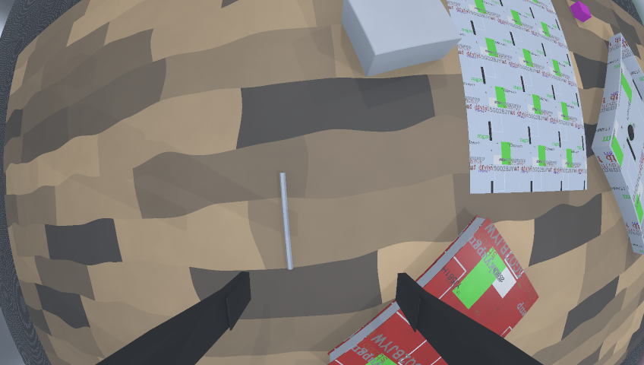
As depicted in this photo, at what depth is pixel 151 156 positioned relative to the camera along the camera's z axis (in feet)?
0.703

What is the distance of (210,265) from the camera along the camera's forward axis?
0.215 m

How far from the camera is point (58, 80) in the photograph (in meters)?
0.215

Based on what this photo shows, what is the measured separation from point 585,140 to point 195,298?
19.77 inches

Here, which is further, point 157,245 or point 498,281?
point 157,245

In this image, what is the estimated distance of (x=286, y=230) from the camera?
0.210 m

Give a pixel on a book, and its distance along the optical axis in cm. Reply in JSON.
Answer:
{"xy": [458, 281], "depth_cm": 19.4}

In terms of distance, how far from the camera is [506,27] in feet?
0.688

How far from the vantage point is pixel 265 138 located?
0.700ft

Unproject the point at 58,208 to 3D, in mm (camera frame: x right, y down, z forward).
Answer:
(-356, 35, 217)

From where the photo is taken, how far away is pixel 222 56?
0.213 m

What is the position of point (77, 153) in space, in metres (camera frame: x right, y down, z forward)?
(-0.300, -0.036, 0.215)

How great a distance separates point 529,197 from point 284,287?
265mm

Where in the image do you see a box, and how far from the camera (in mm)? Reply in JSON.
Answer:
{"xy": [398, 33], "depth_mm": 168}

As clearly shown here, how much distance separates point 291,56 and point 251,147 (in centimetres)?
8.9

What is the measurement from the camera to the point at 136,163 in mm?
215

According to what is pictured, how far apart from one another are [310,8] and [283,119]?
117 mm
